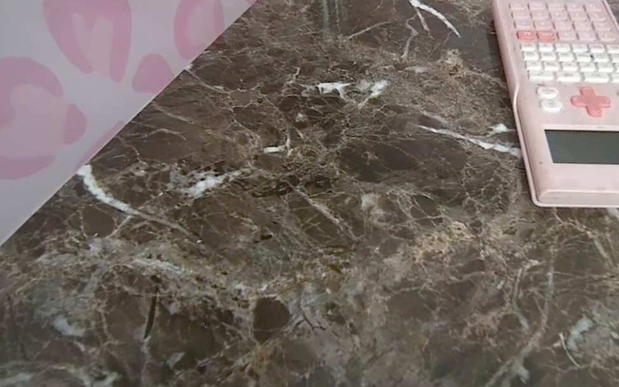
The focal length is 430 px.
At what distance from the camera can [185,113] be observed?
281mm

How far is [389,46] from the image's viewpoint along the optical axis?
0.286m

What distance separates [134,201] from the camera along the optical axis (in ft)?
0.802

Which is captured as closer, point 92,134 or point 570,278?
point 570,278

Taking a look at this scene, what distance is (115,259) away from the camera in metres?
0.224

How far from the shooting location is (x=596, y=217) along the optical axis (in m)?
0.183

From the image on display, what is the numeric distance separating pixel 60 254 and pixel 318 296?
0.407 ft

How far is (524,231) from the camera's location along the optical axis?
0.187 m

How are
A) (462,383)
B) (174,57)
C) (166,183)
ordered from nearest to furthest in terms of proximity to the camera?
(462,383), (166,183), (174,57)

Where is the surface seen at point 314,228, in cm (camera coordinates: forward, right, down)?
(21.2, 0.4, 1.5)

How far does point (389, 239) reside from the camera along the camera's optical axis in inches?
7.87

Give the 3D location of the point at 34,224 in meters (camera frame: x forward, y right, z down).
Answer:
(0.249, -0.130, 0.013)

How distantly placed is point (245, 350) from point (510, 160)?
0.152 metres

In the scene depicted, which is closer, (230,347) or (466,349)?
(466,349)

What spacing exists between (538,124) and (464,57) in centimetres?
8.5

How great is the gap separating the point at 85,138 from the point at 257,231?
6.13 inches

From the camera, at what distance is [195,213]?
0.755 ft

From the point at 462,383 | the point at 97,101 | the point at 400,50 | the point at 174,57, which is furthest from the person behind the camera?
the point at 174,57

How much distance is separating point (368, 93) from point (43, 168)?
0.198m

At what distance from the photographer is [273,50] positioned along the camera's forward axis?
30.4 centimetres

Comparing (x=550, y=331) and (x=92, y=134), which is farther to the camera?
(x=92, y=134)

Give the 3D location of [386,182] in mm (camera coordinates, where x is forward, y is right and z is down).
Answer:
(218, 41, -6)

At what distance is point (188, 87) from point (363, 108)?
0.116 m
